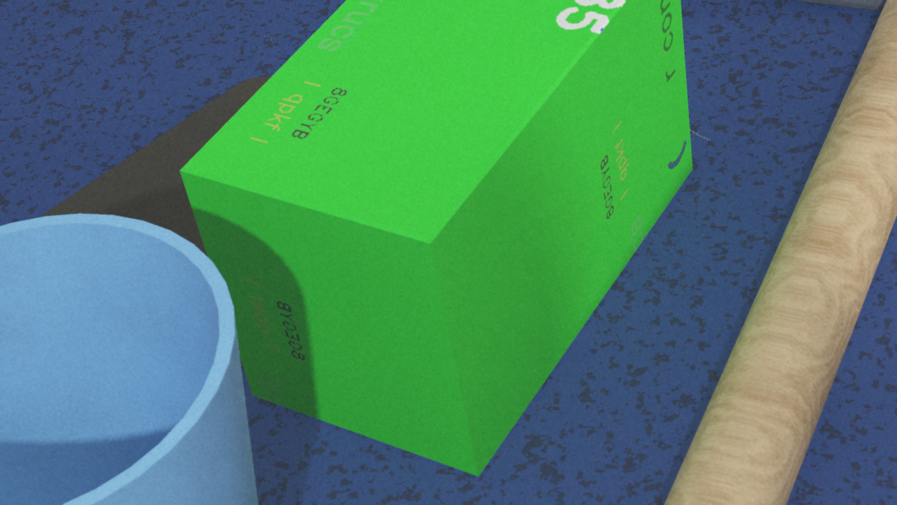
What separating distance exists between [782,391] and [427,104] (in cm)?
10.5

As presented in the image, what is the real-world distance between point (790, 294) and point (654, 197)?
6.8cm

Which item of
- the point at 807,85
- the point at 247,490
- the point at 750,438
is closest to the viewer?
the point at 247,490

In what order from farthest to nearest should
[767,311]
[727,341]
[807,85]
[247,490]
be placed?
[807,85] > [727,341] > [767,311] > [247,490]

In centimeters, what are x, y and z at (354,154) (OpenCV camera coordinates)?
(-2.1, -2.2, 39.9)

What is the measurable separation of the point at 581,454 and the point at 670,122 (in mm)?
100

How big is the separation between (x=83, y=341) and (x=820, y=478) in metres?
0.17

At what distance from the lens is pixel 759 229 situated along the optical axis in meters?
0.47

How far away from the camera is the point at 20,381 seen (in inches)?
15.29

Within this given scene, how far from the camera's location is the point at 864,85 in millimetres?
476

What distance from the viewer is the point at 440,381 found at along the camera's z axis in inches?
15.99

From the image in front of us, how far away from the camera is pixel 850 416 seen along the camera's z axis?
16.63 inches

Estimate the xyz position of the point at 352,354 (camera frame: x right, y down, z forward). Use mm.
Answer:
(-23, 24, 418)

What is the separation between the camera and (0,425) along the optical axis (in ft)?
1.28

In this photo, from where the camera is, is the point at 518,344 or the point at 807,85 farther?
the point at 807,85

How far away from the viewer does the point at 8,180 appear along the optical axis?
541mm

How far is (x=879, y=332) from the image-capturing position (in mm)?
441

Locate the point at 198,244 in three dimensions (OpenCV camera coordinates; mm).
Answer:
(-70, -2, 492)

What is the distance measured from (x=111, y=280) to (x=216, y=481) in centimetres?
6.0

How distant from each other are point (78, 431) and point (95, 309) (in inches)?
1.35

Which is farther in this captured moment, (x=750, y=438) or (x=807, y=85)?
(x=807, y=85)

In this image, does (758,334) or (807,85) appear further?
(807,85)

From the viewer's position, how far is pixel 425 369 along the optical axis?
406mm
